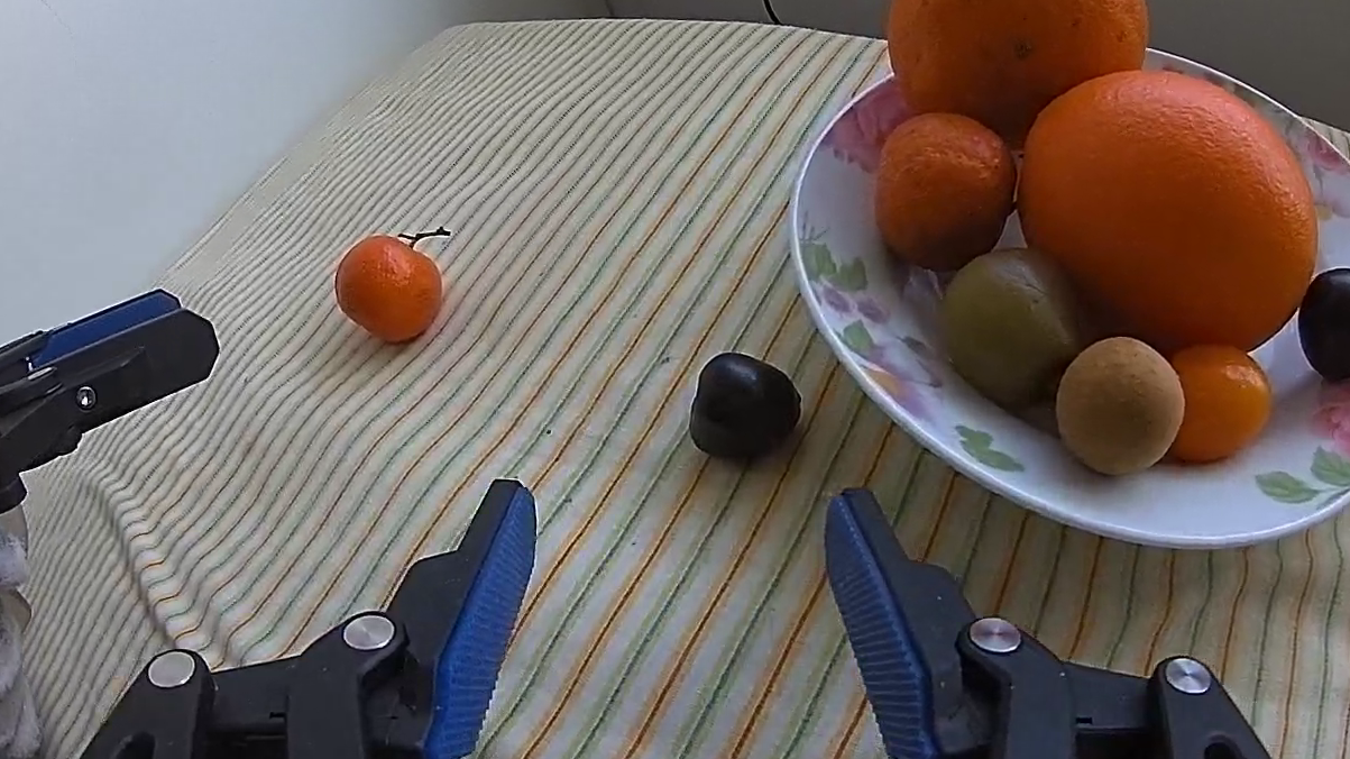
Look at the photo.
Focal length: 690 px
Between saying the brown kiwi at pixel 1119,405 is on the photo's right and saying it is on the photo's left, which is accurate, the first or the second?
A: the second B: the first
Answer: B
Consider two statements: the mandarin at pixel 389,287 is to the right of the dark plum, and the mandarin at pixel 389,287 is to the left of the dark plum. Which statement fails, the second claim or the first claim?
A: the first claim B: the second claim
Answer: A
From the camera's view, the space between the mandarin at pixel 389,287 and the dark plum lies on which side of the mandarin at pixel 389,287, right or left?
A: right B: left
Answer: A
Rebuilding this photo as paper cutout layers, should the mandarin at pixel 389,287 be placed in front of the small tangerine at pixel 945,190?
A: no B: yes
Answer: A
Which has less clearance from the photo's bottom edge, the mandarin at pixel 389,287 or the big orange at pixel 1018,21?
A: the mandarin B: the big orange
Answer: A
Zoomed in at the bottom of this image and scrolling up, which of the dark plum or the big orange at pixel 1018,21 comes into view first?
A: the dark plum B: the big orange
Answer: A
